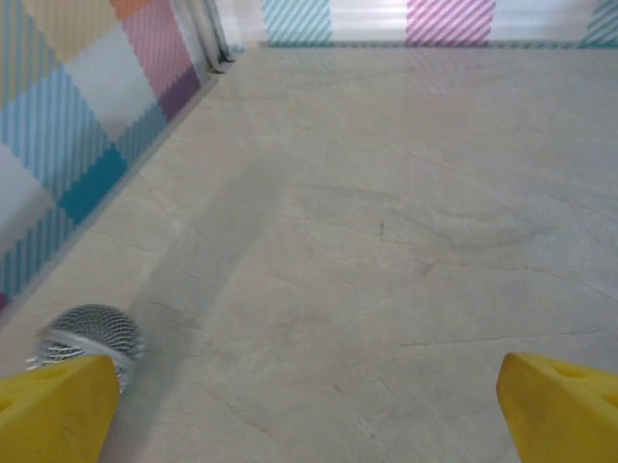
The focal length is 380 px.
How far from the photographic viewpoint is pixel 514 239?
0.23 meters

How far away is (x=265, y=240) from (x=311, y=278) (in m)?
0.05

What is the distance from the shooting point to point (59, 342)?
0.18 metres

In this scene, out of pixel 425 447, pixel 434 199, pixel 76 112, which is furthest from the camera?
pixel 76 112

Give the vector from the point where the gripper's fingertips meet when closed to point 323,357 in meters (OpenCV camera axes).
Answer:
(0.010, 0.031, 0.109)

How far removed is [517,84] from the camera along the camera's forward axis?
33.9 cm

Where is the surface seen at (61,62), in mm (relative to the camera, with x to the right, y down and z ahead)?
(-215, -151, 332)

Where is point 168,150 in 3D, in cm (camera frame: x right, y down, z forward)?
(-12.6, -7.6, 35.2)

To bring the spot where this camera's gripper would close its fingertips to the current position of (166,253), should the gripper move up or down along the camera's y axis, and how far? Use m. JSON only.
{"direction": "up", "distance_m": 0.021}

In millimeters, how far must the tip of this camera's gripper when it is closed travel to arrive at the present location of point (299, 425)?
106

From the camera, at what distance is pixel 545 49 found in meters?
0.37

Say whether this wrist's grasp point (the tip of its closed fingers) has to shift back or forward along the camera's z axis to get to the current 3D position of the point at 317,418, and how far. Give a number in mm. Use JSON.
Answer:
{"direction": "forward", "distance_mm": 90}

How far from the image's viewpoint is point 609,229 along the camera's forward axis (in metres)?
0.23

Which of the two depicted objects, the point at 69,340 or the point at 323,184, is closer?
the point at 69,340

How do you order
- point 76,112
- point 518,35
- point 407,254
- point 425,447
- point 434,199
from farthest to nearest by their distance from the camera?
point 518,35
point 76,112
point 434,199
point 407,254
point 425,447

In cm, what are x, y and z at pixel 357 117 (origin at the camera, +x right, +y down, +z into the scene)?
(4.9, -10.4, 34.2)

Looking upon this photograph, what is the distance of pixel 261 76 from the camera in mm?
420

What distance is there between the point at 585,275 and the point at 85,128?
41.9 centimetres

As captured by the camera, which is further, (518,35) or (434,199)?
(518,35)

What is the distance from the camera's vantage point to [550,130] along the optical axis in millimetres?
292

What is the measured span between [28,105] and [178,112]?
190mm

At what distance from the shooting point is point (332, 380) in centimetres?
19.4

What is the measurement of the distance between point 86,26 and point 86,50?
0.02 m

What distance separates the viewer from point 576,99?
1.021ft

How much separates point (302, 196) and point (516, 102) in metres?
0.20

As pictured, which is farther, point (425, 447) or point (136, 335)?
point (136, 335)

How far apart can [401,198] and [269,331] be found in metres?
0.13
